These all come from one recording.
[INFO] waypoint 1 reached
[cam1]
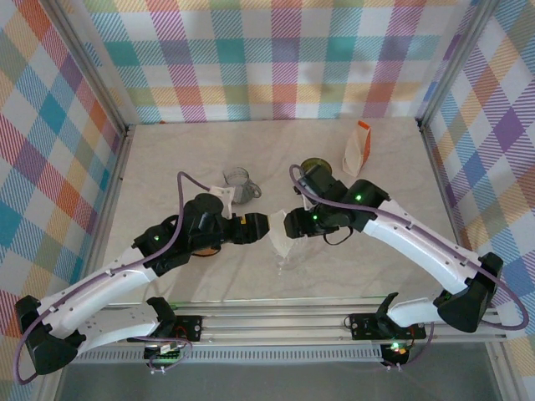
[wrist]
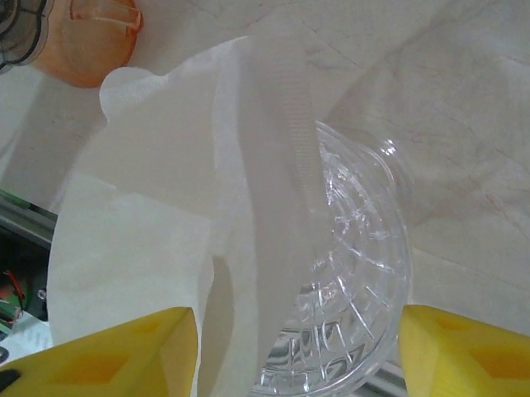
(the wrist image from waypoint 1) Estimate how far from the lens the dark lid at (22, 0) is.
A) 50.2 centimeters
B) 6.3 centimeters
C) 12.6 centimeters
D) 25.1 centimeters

D)

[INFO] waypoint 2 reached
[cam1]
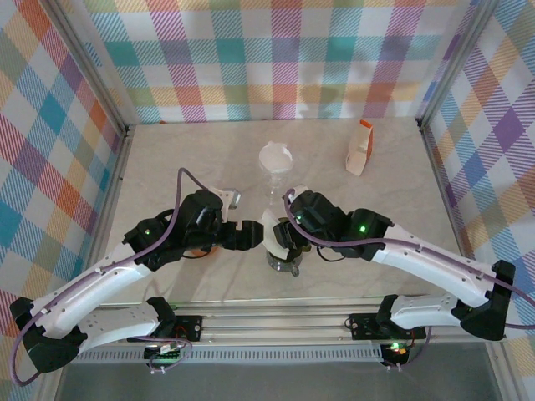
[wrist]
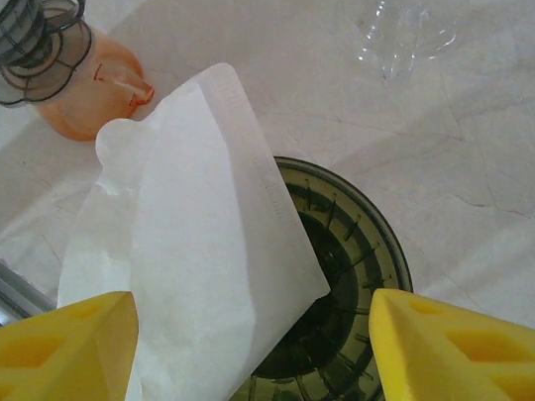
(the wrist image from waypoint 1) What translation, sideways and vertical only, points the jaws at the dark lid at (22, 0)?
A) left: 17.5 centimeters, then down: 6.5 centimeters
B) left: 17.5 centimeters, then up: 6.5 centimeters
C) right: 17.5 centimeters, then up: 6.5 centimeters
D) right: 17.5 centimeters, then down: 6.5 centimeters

B)

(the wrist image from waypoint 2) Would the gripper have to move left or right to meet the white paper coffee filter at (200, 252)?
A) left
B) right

A)

